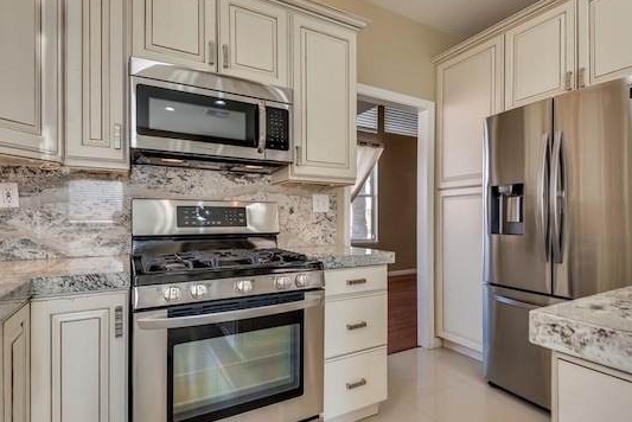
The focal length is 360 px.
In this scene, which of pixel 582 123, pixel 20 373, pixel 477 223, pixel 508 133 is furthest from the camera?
pixel 477 223

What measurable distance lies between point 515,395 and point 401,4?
293 centimetres

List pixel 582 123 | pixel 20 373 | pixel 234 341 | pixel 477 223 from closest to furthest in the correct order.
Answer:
pixel 20 373
pixel 234 341
pixel 582 123
pixel 477 223

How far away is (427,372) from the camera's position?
260 centimetres

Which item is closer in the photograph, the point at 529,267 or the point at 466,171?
the point at 529,267

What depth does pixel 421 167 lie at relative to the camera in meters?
3.17

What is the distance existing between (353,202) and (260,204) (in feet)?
13.6

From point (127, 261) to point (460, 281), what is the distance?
236 centimetres

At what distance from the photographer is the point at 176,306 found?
1396mm

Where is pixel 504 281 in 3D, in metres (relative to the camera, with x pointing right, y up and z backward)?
(1.21, -0.45, -2.23)

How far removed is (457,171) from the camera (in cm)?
290

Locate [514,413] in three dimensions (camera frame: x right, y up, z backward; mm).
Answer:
(1164, -1188, -2013)

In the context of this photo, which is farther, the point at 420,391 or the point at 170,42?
the point at 420,391

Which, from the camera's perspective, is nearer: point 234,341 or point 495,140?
point 234,341

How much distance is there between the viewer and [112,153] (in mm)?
1662

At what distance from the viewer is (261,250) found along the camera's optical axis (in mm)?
2002

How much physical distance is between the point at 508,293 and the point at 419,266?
1.00 metres

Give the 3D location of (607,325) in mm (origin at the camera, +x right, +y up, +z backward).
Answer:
(489, -192, -570)

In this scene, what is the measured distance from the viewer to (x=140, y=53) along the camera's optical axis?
1.71 meters

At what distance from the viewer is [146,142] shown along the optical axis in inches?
66.0

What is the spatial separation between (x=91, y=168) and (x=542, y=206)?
2326 mm

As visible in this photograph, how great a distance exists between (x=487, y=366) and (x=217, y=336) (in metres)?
1.86

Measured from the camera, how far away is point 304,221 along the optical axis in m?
2.45
